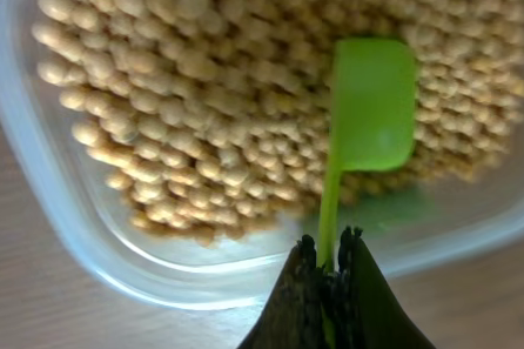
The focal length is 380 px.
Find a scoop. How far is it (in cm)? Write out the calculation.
Location: (373, 125)
Edges: (328, 153), (405, 159)
Span in pixels = √((405 − 328)² + (159 − 153)²) = 77 px
Real span ≈ 2.3 cm
Depth = focal length × real span / span in pixels = 380 × 2.3 / 77 = 11.4 cm
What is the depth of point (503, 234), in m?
0.215
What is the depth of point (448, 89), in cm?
12.6
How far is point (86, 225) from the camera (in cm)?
10.2
